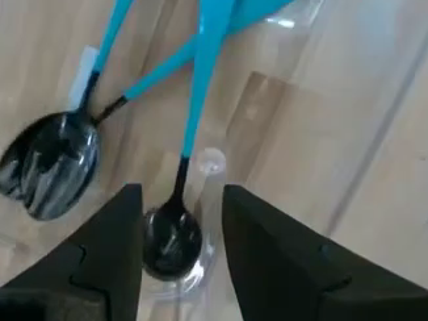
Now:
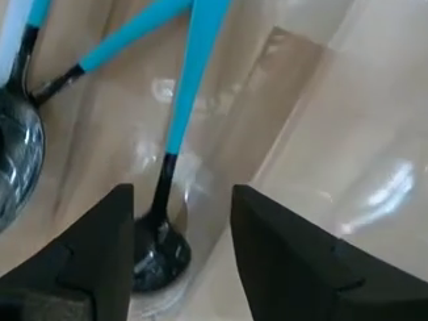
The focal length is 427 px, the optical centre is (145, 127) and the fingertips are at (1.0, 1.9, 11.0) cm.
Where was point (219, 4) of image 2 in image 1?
[211, 57]
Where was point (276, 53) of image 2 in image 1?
[256, 90]
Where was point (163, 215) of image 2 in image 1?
[180, 203]
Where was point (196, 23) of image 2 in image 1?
[197, 68]
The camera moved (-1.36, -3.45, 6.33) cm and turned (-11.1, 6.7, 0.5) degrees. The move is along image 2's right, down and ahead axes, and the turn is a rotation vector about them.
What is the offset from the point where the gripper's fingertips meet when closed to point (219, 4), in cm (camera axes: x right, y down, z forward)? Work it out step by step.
Same point in image 1: (211, 57)
Lens distortion: small
With the camera's turn undone = (211, 57) rotated by (11.1, -6.7, -0.5) degrees = (162, -31)
Shift in x = 162 - 219 = -57 px
Pixels from centre = 162 - 145 = 17 px
Depth = (focal length * move right - pixels from centre * move ahead) / shift = (427 * (-1.36) - 17 * 6.33) / (-57) = (-580.72 - 107.61) / (-57) = -688.33 / (-57) = 12.1 cm
Right of the camera = (x - centre x) * depth / focal length = (219 - 145) * 12.1 / 427 = 2.1 cm
Down from the camera = (y - centre y) * depth / focal length = (4 - 127) * 12.1 / 427 = -3.5 cm
Offset = (right, down, depth) - fingertips = (2.1, -3.5, 12.1) - (1.0, 1.9, 11.0) = (1.1, -5.4, 1.1) cm
Would the fingertips close on that exact spot? no
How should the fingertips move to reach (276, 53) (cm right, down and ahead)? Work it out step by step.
Same point in image 1: (256, 90)
Lens distortion: small
With the camera's turn undone = (256, 90) rotated by (11.1, -6.7, -0.5) degrees = (206, 5)
Shift in x = 206 - 276 = -70 px
Pixels from centre = 206 - 145 = 61 px
Depth = (focal length * move right - pixels from centre * move ahead) / shift = (427 * (-1.36) - 61 * 6.33) / (-70) = (-580.72 - 386.13) / (-70) = -966.85 / (-70) = 13.8 cm
Right of the camera = (x - centre x) * depth / focal length = (276 - 145) * 13.8 / 427 = 4.2 cm
Down from the camera = (y - centre y) * depth / focal length = (53 - 127) * 13.8 / 427 = -2.4 cm
Offset = (right, down, depth) - fingertips = (4.2, -2.4, 13.8) - (1.0, 1.9, 11.0) = (3.2, -4.3, 2.8) cm
Would the fingertips close on that exact spot? no
